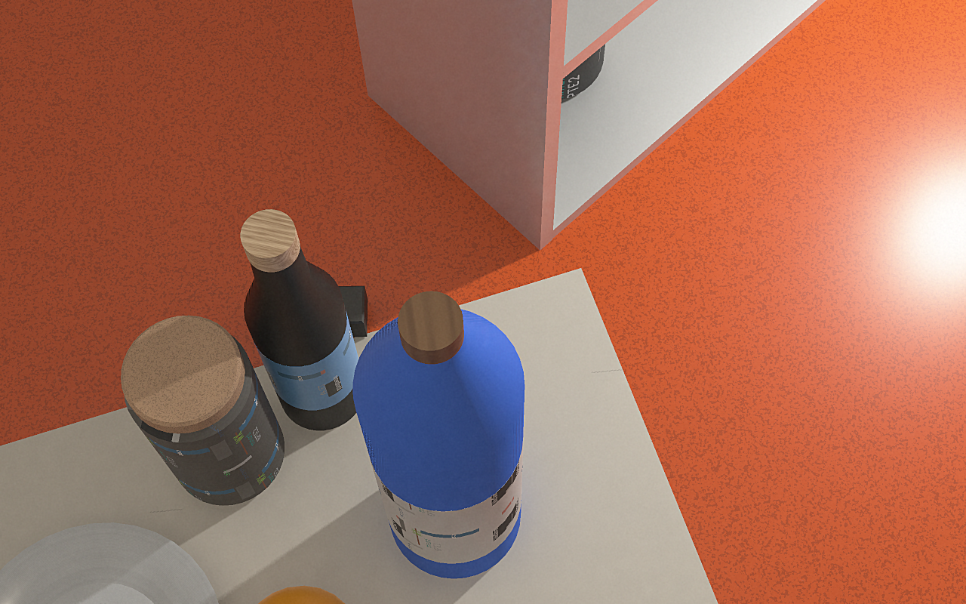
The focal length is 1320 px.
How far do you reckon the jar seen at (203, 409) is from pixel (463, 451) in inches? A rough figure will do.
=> about 7 inches
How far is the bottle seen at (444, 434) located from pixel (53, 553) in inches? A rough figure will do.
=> about 14 inches
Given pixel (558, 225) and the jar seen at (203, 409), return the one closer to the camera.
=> the jar seen at (203, 409)
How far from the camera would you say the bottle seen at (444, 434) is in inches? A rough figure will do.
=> about 25 inches
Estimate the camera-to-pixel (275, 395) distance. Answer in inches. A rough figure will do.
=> about 36 inches
